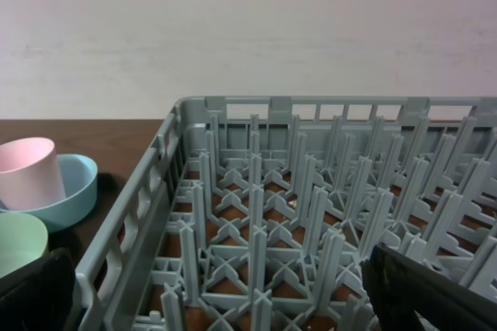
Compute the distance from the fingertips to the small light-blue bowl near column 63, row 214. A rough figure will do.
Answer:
294 millimetres
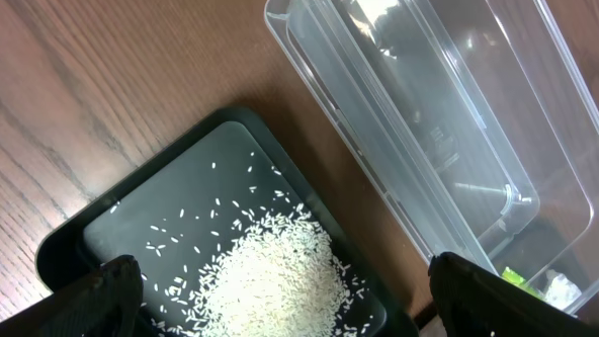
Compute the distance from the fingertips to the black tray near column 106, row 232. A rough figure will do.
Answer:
228 millimetres
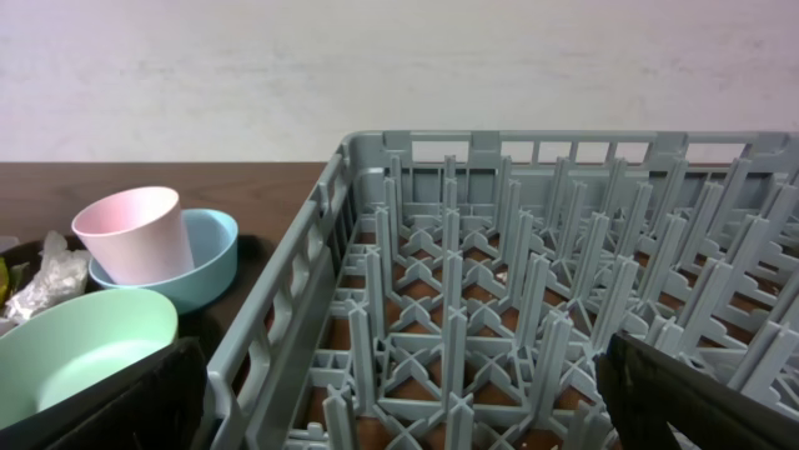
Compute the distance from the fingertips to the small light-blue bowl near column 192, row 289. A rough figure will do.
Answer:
293 millimetres
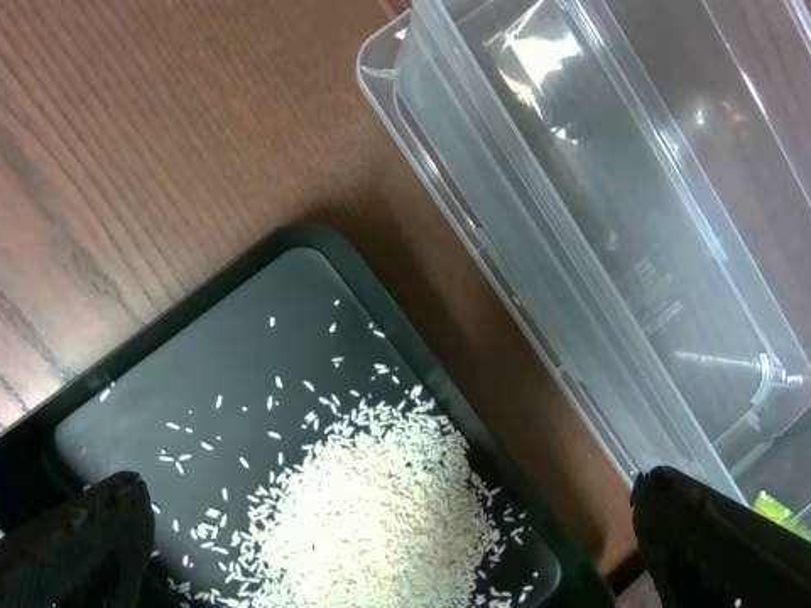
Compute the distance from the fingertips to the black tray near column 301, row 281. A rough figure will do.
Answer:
200 millimetres
